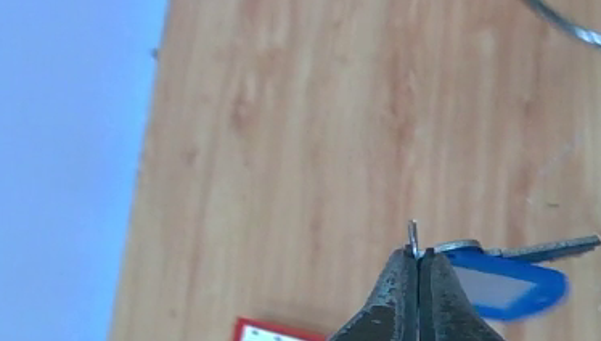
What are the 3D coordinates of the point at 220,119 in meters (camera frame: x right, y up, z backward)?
(-0.072, 0.047, -0.680)

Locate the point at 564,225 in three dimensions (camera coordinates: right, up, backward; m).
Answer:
(0.160, -0.034, -0.403)

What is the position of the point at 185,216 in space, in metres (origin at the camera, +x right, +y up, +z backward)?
(-0.103, -0.043, -0.676)

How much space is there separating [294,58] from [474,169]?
229mm

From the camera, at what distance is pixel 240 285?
596mm

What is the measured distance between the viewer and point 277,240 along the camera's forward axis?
22.79 inches

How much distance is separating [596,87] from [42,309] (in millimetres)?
542

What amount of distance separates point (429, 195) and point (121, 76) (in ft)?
1.416

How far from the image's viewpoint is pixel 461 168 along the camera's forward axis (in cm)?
46.9

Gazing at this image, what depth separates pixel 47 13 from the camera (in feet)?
2.437

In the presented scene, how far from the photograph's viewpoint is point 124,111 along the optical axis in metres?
0.786

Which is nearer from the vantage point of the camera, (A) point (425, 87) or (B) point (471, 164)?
(B) point (471, 164)

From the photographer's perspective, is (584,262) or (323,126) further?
(323,126)

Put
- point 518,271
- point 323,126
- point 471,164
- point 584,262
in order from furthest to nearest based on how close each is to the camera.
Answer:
1. point 323,126
2. point 471,164
3. point 584,262
4. point 518,271

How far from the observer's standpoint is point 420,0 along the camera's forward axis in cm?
53.9

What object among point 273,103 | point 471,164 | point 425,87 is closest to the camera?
point 471,164

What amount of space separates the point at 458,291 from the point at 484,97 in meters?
0.379

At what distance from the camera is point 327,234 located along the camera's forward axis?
0.541 metres

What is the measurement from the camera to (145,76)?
811 mm

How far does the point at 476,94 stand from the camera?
47.7 centimetres

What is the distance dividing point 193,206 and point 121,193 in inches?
5.17
